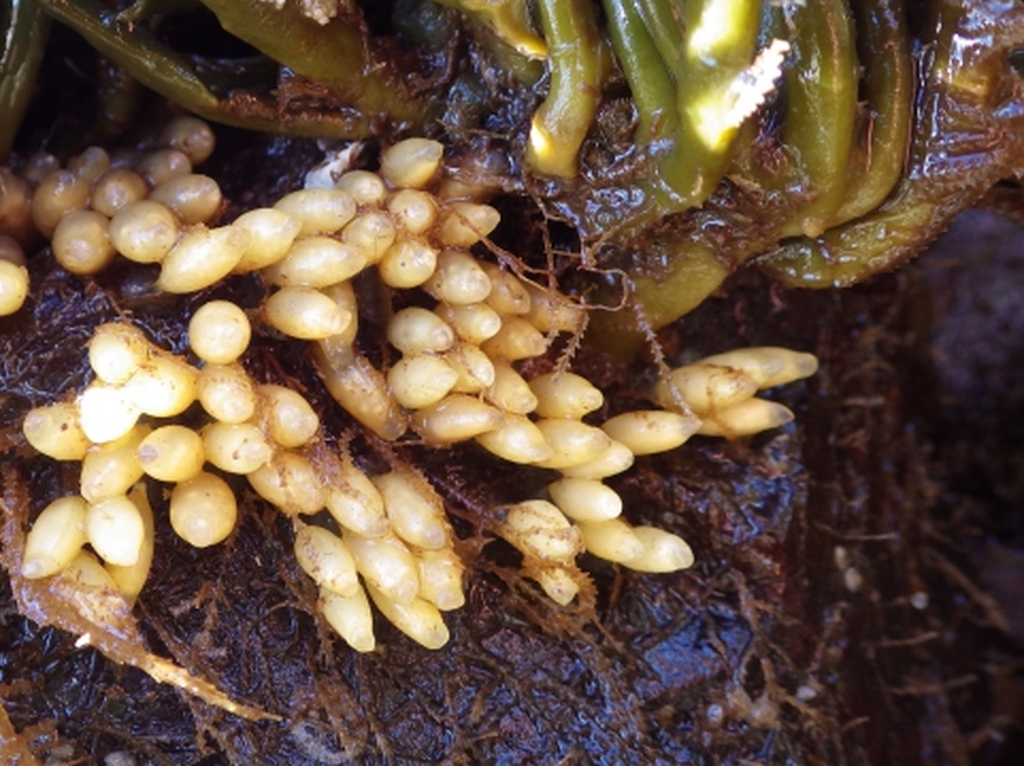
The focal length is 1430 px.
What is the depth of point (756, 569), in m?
0.131
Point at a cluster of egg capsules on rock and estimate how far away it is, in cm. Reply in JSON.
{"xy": [390, 403], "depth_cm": 11.4}
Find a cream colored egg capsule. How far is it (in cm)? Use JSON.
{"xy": [145, 550], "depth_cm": 11.0}
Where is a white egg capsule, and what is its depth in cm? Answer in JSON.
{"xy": [652, 430], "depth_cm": 12.1}
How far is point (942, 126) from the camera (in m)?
0.111
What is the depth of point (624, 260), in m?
0.122
